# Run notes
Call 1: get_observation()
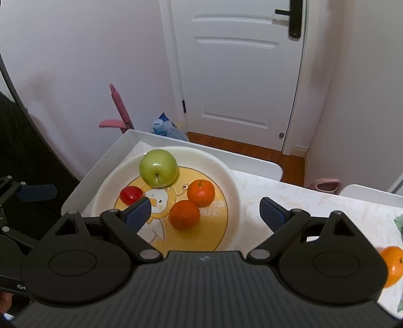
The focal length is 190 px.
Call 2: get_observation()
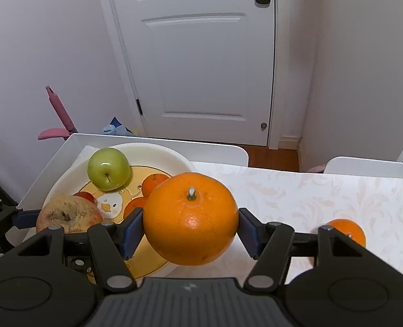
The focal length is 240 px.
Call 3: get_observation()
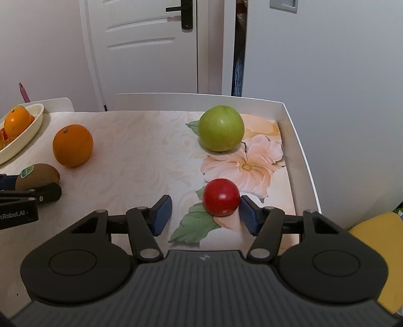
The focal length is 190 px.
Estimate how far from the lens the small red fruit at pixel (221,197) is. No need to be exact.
About 15 centimeters
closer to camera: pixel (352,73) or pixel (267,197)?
Pixel (267,197)
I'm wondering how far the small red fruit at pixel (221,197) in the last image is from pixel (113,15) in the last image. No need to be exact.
About 129 centimeters
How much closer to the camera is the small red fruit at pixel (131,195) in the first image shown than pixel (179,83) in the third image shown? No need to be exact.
89 centimeters
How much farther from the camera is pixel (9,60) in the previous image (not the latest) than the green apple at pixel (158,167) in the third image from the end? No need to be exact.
30 centimeters
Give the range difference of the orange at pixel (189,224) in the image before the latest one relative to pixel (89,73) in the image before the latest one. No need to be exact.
About -86 centimeters
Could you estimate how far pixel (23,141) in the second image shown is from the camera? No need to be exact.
About 67 centimeters
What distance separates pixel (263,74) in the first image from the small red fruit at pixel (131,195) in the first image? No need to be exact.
About 100 centimeters
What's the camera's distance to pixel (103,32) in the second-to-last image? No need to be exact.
About 101 centimeters
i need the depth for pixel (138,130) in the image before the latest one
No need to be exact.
About 149 centimeters
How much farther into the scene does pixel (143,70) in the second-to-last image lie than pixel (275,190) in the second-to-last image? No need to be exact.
About 91 centimeters
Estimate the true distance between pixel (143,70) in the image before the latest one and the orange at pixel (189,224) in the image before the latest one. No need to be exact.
About 124 centimeters
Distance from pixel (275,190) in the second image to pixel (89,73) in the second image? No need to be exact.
About 102 centimeters
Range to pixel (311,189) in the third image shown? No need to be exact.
About 13 centimeters
